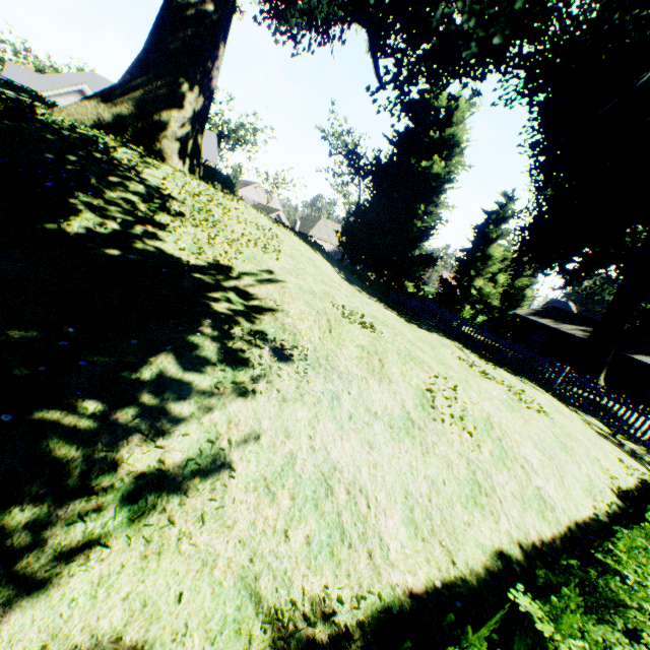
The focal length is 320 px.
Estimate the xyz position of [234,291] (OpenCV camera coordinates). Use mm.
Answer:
(-1986, -721, 7102)

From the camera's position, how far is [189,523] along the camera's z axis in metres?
3.37

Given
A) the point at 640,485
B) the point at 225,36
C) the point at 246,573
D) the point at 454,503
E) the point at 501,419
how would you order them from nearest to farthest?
the point at 246,573 → the point at 454,503 → the point at 501,419 → the point at 640,485 → the point at 225,36

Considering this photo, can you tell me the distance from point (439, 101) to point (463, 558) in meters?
44.3

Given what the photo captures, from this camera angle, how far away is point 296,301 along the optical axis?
283 inches

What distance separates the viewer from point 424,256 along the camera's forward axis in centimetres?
4053

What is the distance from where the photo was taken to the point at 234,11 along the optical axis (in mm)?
15086

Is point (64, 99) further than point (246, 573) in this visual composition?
Yes

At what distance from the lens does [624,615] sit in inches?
93.9

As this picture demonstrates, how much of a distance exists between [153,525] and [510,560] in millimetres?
4866

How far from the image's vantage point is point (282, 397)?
4.91 m

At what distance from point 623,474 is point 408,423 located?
25.2ft

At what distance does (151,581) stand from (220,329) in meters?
3.48

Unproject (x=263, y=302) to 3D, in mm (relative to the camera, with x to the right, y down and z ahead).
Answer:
(-1327, -494, 7020)

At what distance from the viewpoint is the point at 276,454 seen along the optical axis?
4262mm

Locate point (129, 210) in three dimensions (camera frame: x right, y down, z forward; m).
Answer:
(-4.61, -2.69, 7.66)

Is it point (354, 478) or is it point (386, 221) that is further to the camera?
point (386, 221)

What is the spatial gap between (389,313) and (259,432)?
25.5 feet

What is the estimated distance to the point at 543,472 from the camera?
6449 mm

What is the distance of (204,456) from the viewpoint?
3895mm

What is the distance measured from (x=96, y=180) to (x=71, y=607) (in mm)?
8541

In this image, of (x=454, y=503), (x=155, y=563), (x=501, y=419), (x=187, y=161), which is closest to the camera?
(x=155, y=563)

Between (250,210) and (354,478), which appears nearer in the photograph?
(354,478)
